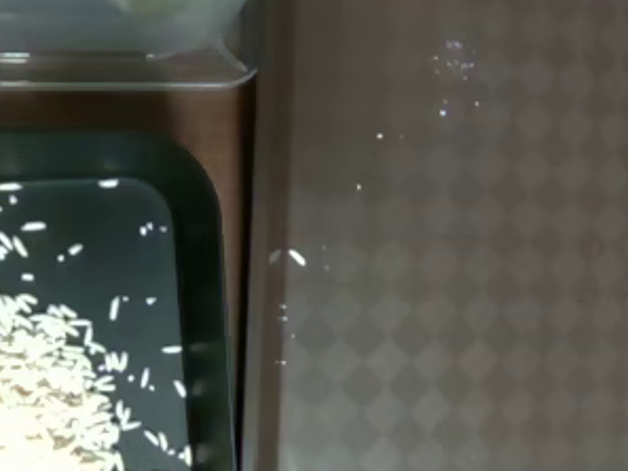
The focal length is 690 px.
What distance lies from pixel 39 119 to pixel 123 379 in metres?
0.085

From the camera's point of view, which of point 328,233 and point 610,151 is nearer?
point 328,233

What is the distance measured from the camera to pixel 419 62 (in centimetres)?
24.5

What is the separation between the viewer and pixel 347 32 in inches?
9.37

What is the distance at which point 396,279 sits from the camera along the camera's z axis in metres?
0.241

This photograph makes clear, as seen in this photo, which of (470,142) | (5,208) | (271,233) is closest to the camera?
(5,208)

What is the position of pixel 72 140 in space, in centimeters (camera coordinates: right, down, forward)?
(-7.3, -2.9, 21.0)

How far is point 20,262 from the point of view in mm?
209

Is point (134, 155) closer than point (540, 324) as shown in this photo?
Yes

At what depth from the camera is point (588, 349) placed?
262 millimetres

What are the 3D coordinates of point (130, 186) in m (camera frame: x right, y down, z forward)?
(-0.058, -0.015, 0.218)

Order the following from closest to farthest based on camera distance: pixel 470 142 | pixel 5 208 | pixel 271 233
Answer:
pixel 5 208
pixel 271 233
pixel 470 142

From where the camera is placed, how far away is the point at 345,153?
237mm

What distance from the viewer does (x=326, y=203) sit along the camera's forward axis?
235 mm

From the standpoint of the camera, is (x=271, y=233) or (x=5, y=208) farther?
(x=271, y=233)

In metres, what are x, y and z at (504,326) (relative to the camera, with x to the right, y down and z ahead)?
(0.070, 0.034, 0.252)

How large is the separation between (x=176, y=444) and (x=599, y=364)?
0.162 metres

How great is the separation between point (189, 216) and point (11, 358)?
0.070 metres

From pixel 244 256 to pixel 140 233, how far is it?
0.112 ft

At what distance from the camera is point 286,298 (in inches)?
9.09

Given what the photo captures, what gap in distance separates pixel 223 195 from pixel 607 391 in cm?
16.6

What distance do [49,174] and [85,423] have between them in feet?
0.258

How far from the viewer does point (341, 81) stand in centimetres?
23.7
